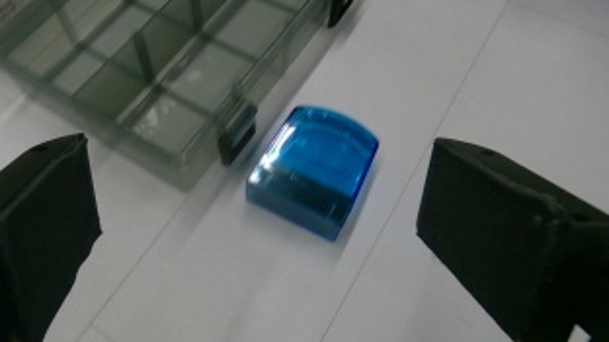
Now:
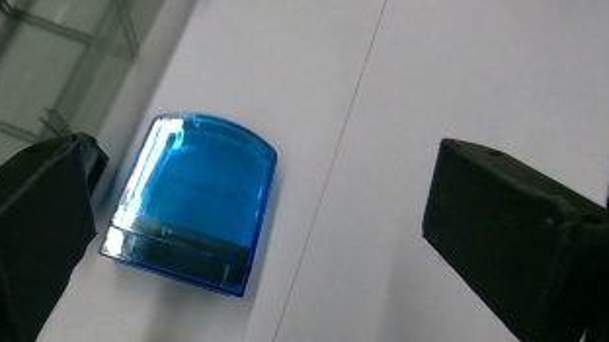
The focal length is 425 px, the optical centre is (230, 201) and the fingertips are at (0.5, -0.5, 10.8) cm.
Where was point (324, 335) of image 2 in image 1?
[396, 282]
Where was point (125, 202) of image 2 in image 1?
[268, 153]
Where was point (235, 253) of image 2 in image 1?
[340, 197]
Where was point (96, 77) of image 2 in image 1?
[256, 83]
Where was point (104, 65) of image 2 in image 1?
[262, 77]
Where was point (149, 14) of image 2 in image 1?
[297, 50]
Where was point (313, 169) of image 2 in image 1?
[402, 166]
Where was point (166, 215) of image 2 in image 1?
[295, 167]
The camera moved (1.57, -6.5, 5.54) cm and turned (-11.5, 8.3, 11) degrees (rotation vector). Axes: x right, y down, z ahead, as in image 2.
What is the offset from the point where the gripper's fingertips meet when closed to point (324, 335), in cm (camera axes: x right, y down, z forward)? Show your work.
Match in image 1: (396, 282)
Lens distortion: small
Without the rotation = (396, 282) rotated by (11.5, -8.3, -11) degrees = (331, 169)
Parallax in y = 169 - 335 = -166 px
Pixels from centre = 169 - 201 = -32 px
Depth = (focal length * move down - pixels from centre * move ahead) / parallax = (425 * (-6.5) - (-32) * 5.54) / (-166) = (-2762.5 - (-177.28)) / (-166) = -2585.22 / (-166) = 15.6 cm
Right of the camera = (x - centre x) * depth / focal length = (324 - 230) * 15.6 / 425 = 3.5 cm
Down from the camera = (y - centre y) * depth / focal length = (335 - 201) * 15.6 / 425 = 4.9 cm
From the fingertips = (right, down, depth) - fingertips = (3.5, 4.9, 15.6) - (0.5, -0.5, 10.8) = (3.0, 5.4, 4.8) cm
If I closed now, would that point be between the fingertips? no
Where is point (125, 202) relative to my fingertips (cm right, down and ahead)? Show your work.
Match in image 1: (268, 153)
Lens distortion: small
Without the rotation = (268, 153) rotated by (11.5, -8.3, -11) degrees = (188, 63)
Parallax in y = 63 - 202 = -139 px
Pixels from centre = 63 - 201 = -138 px
Depth = (focal length * move down - pixels from centre * move ahead) / parallax = (425 * (-6.5) - (-138) * 5.54) / (-139) = (-2762.5 - (-764.52)) / (-139) = -1997.98 / (-139) = 14.4 cm
Right of the camera = (x - centre x) * depth / focal length = (125 - 230) * 14.4 / 425 = -3.6 cm
Down from the camera = (y - centre y) * depth / focal length = (202 - 201) * 14.4 / 425 = 0.0 cm
From the fingertips = (right, down, depth) - fingertips = (-3.6, 0.0, 14.4) - (0.5, -0.5, 10.8) = (-4.1, 0.5, 3.6) cm
If I closed now, would that point be between the fingertips? no
